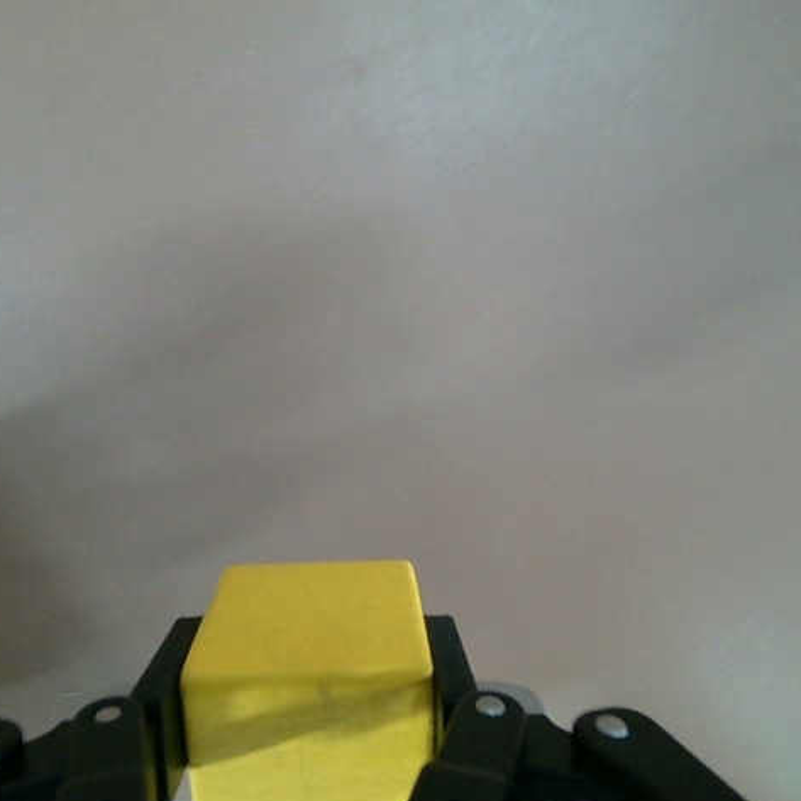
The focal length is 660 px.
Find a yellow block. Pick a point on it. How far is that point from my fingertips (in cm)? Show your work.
Where the fingertips would meet: pixel (314, 647), depth ≈ 16.4 cm
Yellow block: pixel (307, 678), depth ≈ 12.9 cm
Forward = object depth - fingertip depth = 12.9 - 16.4 = -3.5 cm
Right of the fingertips ≈ 0.1 cm
Down from the fingertips ≈ -0.7 cm
Straight-line distance = √(forward² + right² + down²) = √((-3.5)² + 0.1² + (-0.7)²) = 3.6 cm
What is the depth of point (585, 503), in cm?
40.3
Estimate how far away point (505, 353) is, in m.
0.367
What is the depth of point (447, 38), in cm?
31.1
